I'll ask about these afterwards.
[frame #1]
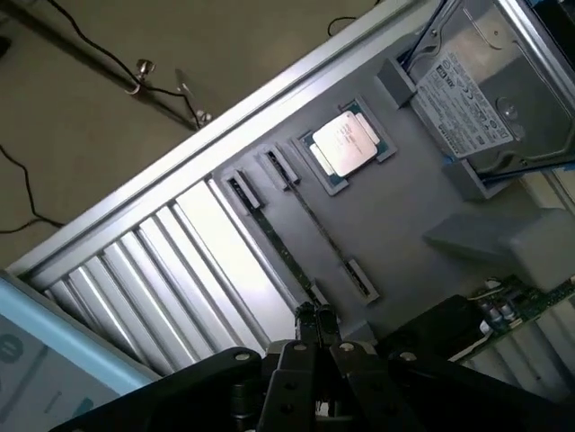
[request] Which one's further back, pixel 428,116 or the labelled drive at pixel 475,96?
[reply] That would be pixel 428,116.
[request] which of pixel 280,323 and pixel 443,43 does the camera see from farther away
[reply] Pixel 280,323 is the more distant one.
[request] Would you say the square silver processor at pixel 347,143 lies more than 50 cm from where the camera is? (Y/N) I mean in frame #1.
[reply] N.
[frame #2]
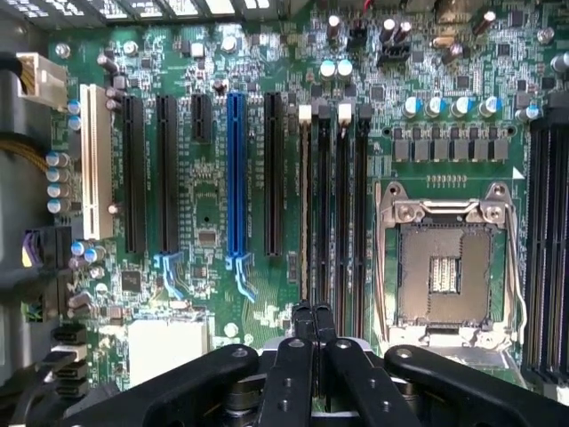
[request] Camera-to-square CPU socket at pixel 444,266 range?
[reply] 19 cm.
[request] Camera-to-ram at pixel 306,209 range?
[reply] That's 18 cm.
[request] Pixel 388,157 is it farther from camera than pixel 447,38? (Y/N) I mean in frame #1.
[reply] Y.
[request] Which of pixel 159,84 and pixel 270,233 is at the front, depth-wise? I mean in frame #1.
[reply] That's pixel 270,233.
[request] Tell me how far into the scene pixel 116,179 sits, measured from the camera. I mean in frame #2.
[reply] I'd say 21 cm.
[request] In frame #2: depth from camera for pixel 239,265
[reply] I'd estimate 19 cm.
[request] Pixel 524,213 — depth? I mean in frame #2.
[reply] About 19 cm from the camera.
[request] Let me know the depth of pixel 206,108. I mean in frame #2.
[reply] 19 cm, roughly.
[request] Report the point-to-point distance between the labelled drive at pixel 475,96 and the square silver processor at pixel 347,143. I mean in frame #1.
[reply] 10 cm or so.
